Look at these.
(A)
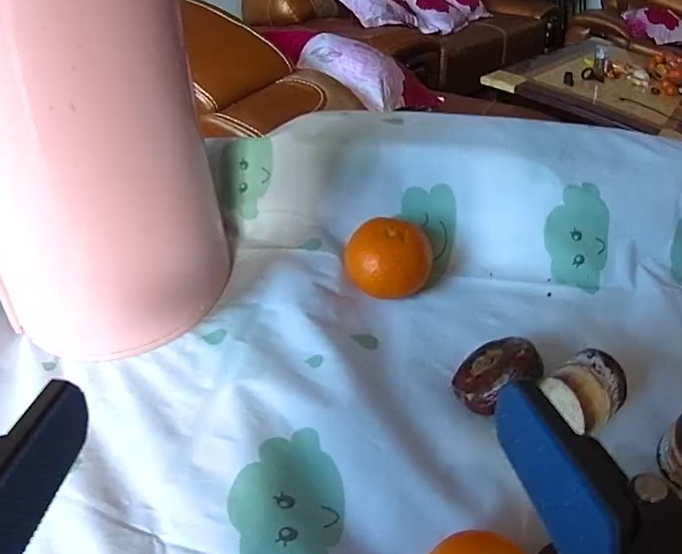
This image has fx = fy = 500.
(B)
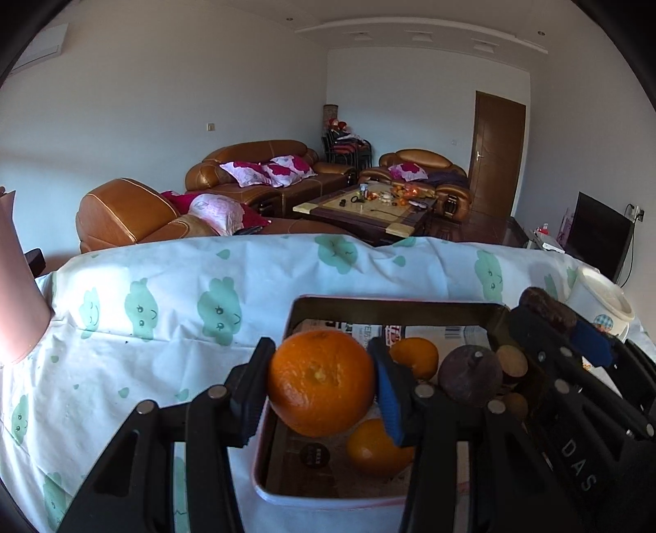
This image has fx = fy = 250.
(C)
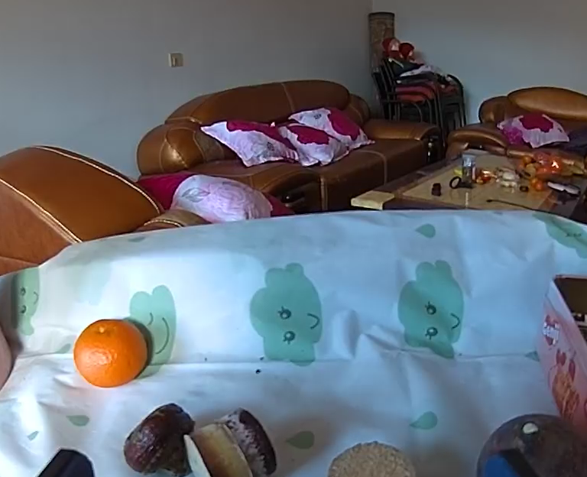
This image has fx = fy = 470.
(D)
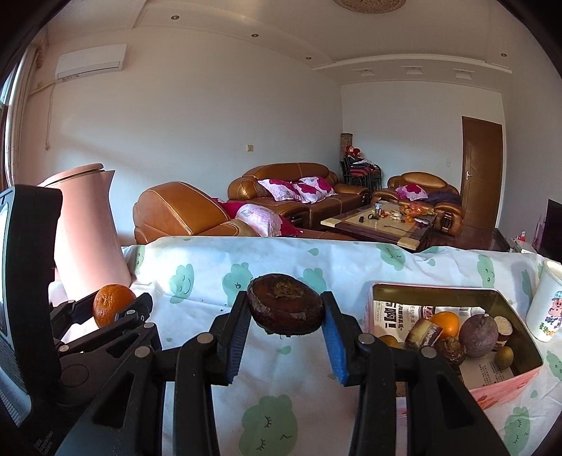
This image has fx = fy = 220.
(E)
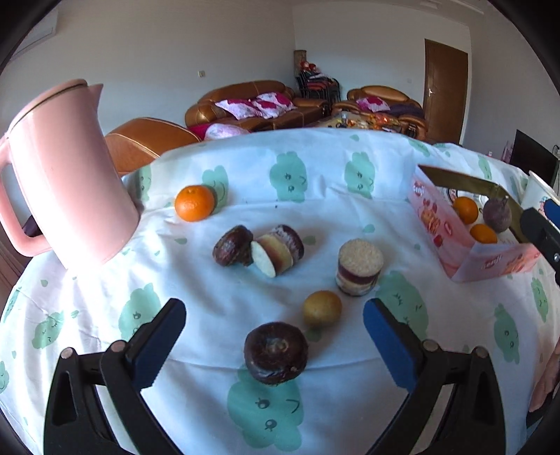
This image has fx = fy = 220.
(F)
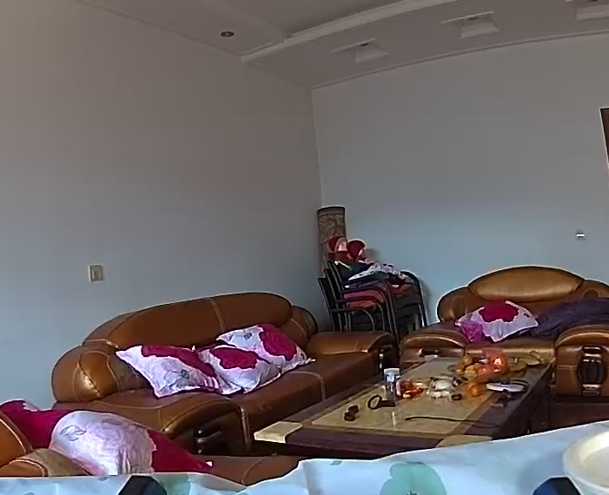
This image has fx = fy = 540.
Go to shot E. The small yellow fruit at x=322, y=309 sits 12.8cm from the camera.
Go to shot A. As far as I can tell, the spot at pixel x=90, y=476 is 17.7cm from the camera.
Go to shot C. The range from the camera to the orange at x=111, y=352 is 26.0cm.
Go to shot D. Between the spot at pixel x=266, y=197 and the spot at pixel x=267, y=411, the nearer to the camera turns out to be the spot at pixel x=267, y=411.
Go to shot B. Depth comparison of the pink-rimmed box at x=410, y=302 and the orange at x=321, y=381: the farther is the pink-rimmed box.
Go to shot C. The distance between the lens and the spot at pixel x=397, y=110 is 402.5cm.
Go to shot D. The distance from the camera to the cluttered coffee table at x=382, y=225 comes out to 159.9cm.
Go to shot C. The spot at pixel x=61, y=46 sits 211.7cm from the camera.
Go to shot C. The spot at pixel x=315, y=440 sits 21.3cm from the camera.
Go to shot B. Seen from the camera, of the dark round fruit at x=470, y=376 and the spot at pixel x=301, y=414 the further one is the dark round fruit at x=470, y=376.
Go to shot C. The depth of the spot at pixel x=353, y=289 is 29.0cm.
